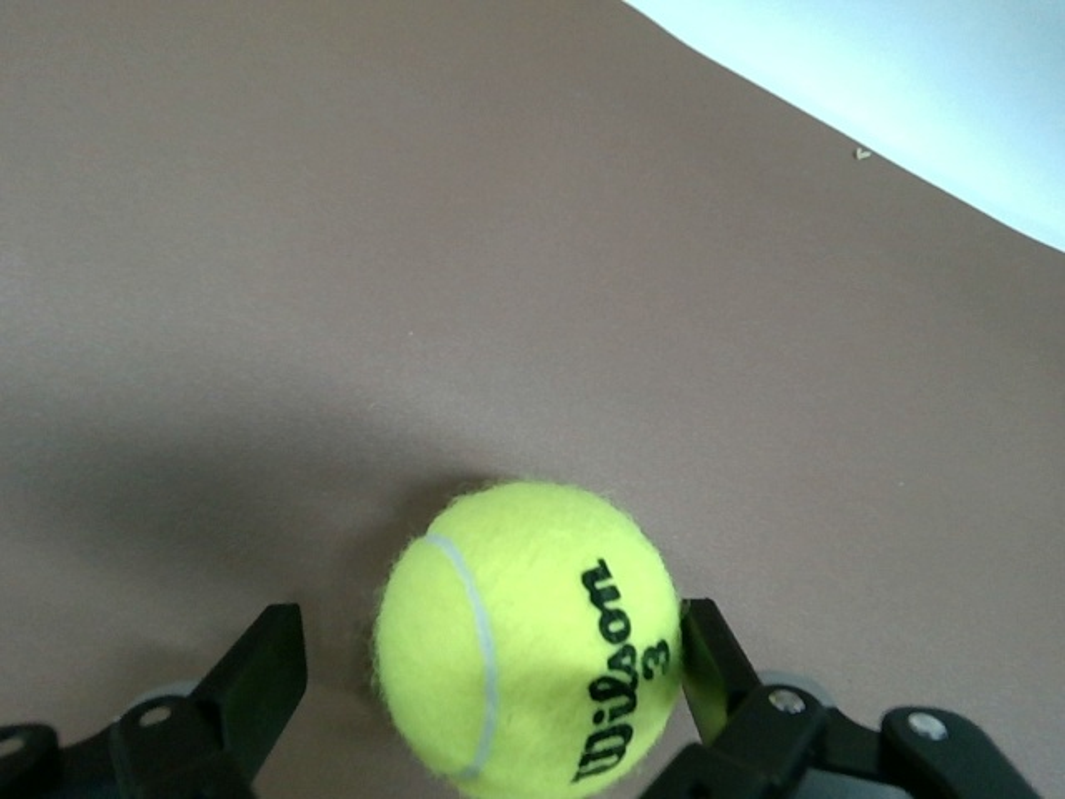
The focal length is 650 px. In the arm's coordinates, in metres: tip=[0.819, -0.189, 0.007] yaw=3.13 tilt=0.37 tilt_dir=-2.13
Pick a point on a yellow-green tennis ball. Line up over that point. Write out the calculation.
Yellow-green tennis ball: at (526, 636)
Where the gripper would land: (494, 636)
Gap right in the picture ~ 0.001 m
Gap up in the picture ~ 0.006 m
Picture right, in the arm's axes = (cos(yaw), sin(yaw)) = (cos(3.13), sin(3.13)) = (-1.000, 0.012)
Picture up, in the arm's axes = (-sin(yaw), cos(yaw)) = (-0.012, -1.000)
Move = gap right * picture right + gap up * picture up = 0.001 * (-1.000, 0.012) + 0.006 * (-0.012, -1.000) = (-0.001, -0.006) m
Target = tip + move = (0.819, -0.189) + (-0.001, -0.006) = (0.818, -0.195) m
Distance to move = sqrt((-0.001)**2 + (-0.006)**2) = 0.006 m
Lined up to begin with (within 0.02 m)? 0.006 < 0.02, so yes
